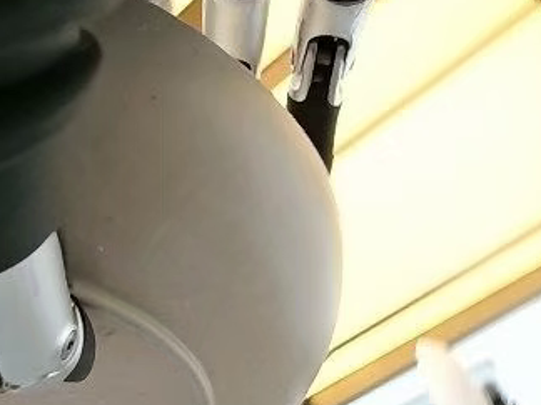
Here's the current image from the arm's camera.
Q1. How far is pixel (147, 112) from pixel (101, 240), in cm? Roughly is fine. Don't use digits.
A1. Three centimetres

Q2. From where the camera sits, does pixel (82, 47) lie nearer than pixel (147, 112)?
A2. Yes

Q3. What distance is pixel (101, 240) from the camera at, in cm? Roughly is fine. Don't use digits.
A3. Twelve centimetres

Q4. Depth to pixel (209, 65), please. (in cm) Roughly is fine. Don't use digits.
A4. Twelve centimetres

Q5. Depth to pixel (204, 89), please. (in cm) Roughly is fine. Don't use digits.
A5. Twelve centimetres

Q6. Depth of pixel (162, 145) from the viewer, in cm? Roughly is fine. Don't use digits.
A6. Thirteen centimetres

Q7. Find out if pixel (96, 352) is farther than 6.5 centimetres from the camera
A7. Yes

